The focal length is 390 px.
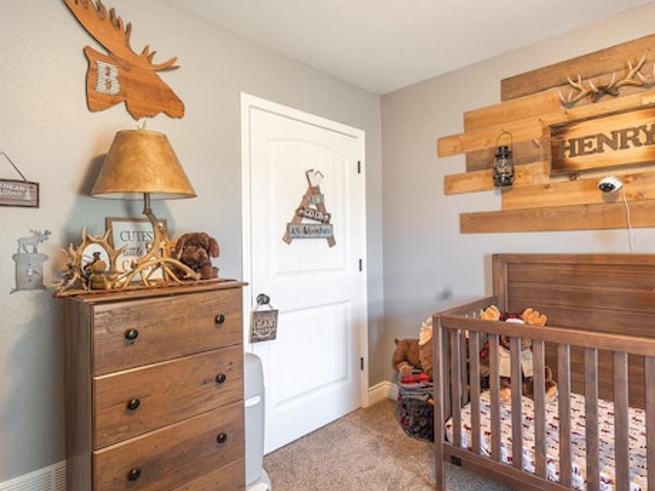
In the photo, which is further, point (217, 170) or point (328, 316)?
point (328, 316)

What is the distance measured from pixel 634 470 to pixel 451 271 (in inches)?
57.3

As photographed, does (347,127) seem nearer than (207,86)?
No

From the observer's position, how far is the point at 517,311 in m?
2.21

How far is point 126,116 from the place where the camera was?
6.11ft

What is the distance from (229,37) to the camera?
7.23 feet

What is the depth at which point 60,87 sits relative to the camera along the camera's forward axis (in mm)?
1703

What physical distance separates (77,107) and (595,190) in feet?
8.08

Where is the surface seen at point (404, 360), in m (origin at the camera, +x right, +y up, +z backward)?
(0.55, -0.80, -2.64)

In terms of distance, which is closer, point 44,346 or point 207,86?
point 44,346

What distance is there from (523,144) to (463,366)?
136 cm

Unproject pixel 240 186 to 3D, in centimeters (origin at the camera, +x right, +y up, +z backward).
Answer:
(-47, 33, -224)

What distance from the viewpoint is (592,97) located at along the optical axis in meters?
1.92

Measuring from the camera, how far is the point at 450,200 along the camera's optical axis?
2.59 m

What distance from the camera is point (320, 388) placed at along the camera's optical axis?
104 inches

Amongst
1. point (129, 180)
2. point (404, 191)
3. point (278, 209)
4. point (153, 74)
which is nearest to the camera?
point (129, 180)

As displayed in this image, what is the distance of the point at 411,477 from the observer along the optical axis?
197 centimetres

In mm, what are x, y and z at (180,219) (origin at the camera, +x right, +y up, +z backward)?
(-700, 128, -2012)

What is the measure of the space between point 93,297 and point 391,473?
163 cm

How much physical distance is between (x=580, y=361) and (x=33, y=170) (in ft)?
8.77

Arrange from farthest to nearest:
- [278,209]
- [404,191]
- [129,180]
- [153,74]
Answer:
[404,191]
[278,209]
[153,74]
[129,180]

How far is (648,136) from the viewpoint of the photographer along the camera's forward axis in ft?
5.64

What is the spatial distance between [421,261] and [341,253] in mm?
583
